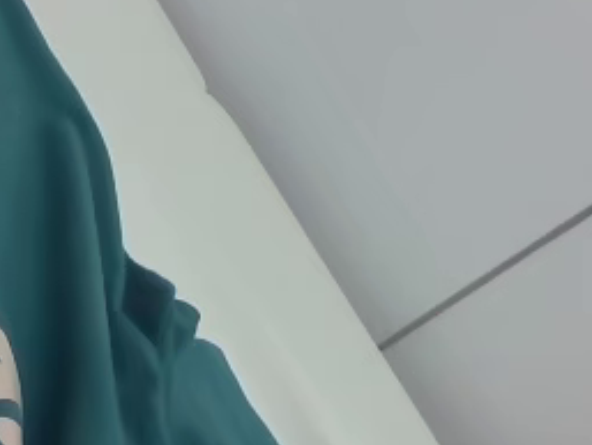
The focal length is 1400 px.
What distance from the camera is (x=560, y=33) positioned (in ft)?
3.01

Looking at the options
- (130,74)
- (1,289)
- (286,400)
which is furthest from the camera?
(130,74)

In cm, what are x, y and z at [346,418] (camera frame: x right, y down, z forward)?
(2.6, 10.1, 72.4)

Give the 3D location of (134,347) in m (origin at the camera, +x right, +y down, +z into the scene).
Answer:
(-0.055, 0.043, 0.481)

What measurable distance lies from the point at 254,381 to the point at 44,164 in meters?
0.15

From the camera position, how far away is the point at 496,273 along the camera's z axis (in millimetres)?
911

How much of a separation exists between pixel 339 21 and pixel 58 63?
0.38 metres

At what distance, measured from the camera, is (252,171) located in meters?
0.90

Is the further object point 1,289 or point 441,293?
point 441,293

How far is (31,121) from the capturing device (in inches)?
22.06

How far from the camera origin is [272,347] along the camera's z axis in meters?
0.69

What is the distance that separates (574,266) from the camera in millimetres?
897

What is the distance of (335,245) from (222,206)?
18.1 centimetres

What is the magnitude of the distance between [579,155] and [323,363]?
0.25 meters

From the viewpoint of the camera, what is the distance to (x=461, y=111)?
929mm

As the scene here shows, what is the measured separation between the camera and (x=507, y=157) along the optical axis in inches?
36.10

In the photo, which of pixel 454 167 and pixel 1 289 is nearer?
pixel 1 289

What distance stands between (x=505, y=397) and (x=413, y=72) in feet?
0.72

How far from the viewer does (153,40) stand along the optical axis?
35.01 inches

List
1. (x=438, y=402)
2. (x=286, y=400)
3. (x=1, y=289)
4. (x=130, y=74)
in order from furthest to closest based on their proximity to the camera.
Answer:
(x=438, y=402) > (x=130, y=74) > (x=286, y=400) > (x=1, y=289)

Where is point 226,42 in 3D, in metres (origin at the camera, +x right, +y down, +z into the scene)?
(-0.048, -0.125, 0.984)

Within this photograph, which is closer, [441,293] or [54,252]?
[54,252]

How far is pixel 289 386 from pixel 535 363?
276 millimetres
